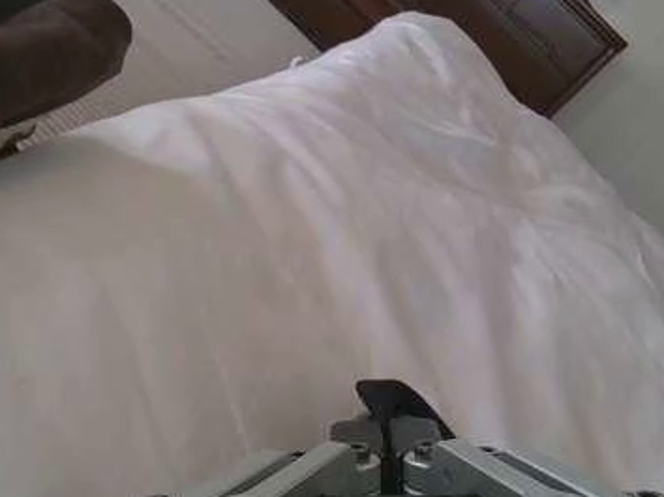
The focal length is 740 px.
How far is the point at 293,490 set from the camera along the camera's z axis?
5.37 inches

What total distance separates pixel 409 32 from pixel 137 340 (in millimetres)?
889

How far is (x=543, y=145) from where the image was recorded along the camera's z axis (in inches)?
43.30

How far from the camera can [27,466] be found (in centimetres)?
14.1

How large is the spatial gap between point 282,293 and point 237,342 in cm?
5.0

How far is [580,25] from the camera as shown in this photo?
261.8 cm

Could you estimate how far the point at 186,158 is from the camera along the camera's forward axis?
0.985 feet

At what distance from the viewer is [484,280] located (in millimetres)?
458

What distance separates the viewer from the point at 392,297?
345mm

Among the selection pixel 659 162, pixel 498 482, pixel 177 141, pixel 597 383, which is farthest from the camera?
pixel 659 162

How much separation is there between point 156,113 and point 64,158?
0.099 meters

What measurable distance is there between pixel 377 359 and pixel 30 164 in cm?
15.1

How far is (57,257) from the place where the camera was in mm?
191

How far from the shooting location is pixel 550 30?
2.646 m

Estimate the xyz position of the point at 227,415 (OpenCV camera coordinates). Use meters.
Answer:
(-0.028, 0.045, 0.198)

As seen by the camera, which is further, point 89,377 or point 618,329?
point 618,329

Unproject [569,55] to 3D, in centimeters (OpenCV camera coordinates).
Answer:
(85.5, -69.5, 266.0)

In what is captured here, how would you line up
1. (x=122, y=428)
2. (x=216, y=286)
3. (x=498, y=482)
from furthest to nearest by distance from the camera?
1. (x=216, y=286)
2. (x=122, y=428)
3. (x=498, y=482)

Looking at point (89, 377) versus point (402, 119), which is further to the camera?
point (402, 119)

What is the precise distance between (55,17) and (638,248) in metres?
0.972

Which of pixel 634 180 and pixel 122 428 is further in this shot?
pixel 634 180

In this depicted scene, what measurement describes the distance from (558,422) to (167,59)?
2.022 feet

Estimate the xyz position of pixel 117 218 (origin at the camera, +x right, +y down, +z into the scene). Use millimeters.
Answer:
(-65, -9, 226)
